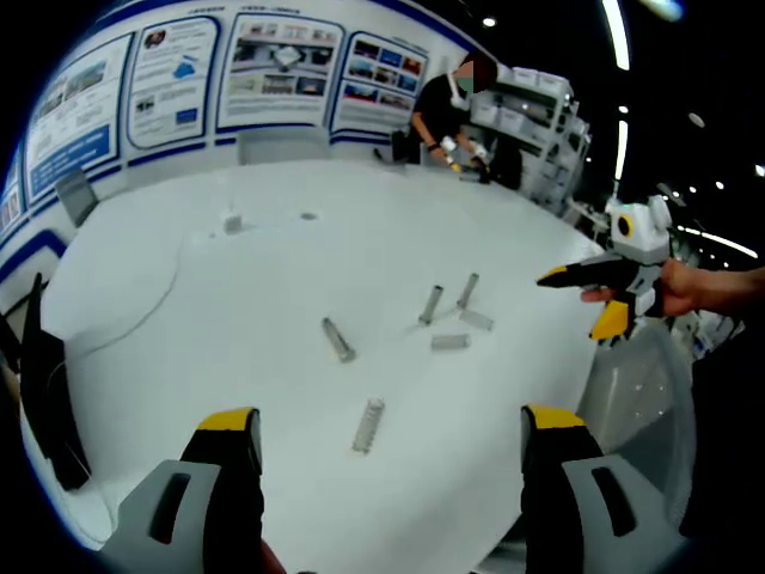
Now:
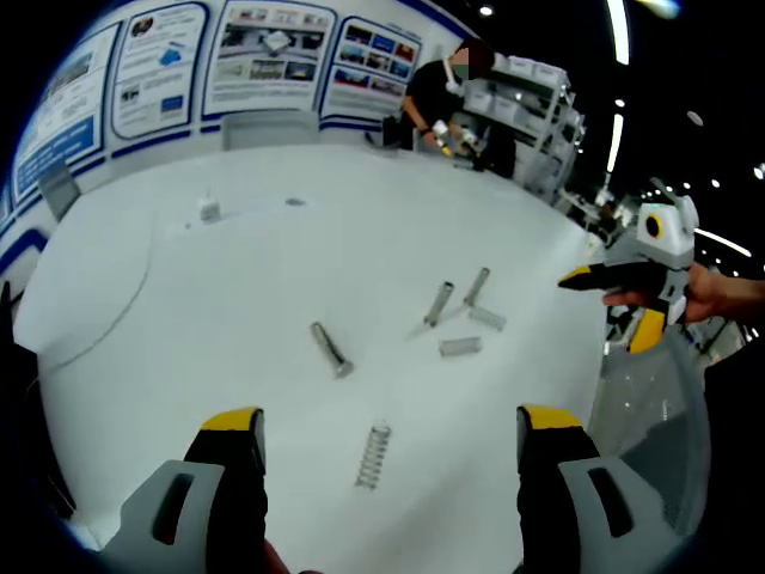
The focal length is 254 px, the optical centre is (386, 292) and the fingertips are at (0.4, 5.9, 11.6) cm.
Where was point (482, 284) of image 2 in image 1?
[472, 288]
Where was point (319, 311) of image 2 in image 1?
[329, 309]
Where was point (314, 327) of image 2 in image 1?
[325, 321]
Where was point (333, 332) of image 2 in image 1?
[340, 325]
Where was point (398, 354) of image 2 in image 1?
[395, 346]
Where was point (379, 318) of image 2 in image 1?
[380, 316]
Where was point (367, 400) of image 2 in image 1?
[367, 383]
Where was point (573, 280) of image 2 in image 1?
[550, 278]
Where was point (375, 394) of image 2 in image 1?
[374, 377]
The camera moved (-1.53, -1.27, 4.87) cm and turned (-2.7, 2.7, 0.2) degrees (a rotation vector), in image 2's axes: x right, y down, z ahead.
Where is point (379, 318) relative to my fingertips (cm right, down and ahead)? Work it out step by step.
Match in image 1: (380, 316)
Lens distortion: small
Without the rotation = (380, 316) rotated by (2.7, -2.7, -0.2) degrees = (368, 304)
Shift in y = 304 − 318 = -14 px
Pixels from centre = 304 − 292 = 12 px
Depth = (focal length × move down − pixels from centre × move ahead) ÷ shift = (254 × (-1.27) − 12 × 4.87) ÷ (-14) = (-322.58 − 58.44) ÷ (-14) = -381.02 ÷ (-14) = 27.2 cm
Right of the camera = (x − centre x) × depth ÷ focal length = (379 − 386) × 27.2 ÷ 254 = -0.7 cm
Down from the camera = (y − centre y) × depth ÷ focal length = (318 − 292) × 27.2 ÷ 254 = 2.8 cm
From the fingertips = (right, down, depth) − fingertips = (-0.7, 2.8, 27.2) − (0.4, 5.9, 11.6) = (-1.1, -3.1, 15.6) cm
Would the fingertips close on that exact spot? no
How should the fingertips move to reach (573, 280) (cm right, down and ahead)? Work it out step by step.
Match in image 1: (550, 278)
Lens distortion: too large to triangulate
Estimated depth ≈ 24.7 cm
Right of the camera ≈ 22.5 cm
Down from the camera ≈ -1.5 cm
From the fingertips = (right, down, depth) − fingertips = (22.5, -1.5, 24.7) − (0.4, 5.9, 11.6) = (22.1, -7.4, 13.1) cm
Would the fingertips close on that exact spot? no
